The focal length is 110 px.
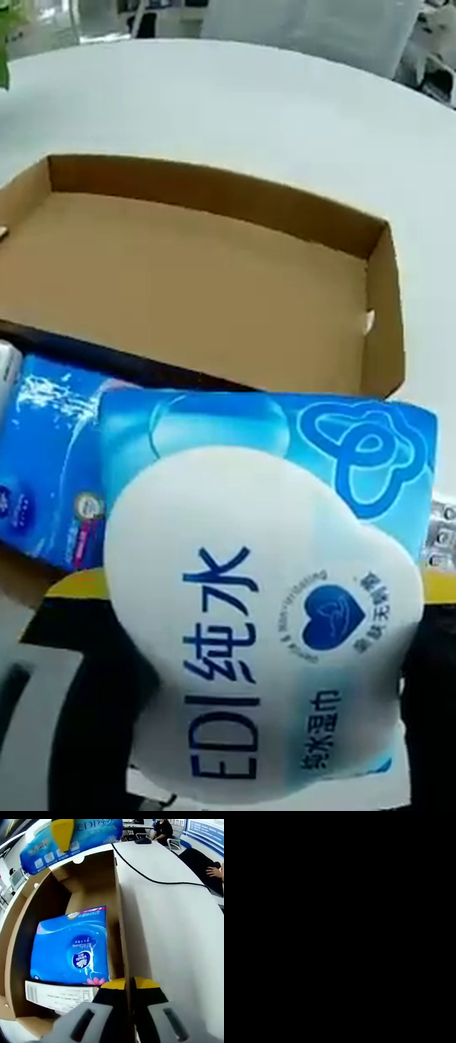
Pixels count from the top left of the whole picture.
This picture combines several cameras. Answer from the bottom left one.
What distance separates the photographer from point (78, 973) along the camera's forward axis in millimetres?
99

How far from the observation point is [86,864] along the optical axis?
0.619 feet

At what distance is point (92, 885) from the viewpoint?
24.2cm

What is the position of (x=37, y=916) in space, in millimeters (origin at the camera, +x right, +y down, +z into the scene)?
(-143, -28, 161)

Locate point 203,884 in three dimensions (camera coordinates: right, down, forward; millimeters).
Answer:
(270, -148, 202)

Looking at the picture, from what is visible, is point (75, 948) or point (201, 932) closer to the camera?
point (75, 948)

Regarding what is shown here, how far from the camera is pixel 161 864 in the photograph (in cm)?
27.4

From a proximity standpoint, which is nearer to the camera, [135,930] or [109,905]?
[135,930]

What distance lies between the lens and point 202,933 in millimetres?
144

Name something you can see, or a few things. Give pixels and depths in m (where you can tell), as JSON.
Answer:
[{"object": "tissue pack", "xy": [71, 948], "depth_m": 0.112}, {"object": "wipe pack", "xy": [78, 834]}, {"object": "box wall", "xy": [117, 935], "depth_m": 0.171}, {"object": "black cable", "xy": [161, 882]}]

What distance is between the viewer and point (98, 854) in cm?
17.1

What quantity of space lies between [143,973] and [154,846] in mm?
602

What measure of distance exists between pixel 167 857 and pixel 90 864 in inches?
13.07

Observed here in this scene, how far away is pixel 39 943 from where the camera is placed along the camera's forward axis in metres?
0.129

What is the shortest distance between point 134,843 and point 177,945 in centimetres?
61.2

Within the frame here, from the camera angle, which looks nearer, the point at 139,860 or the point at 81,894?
the point at 81,894

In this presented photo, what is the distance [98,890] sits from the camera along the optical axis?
9.50 inches

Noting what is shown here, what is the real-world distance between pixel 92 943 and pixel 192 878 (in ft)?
1.100
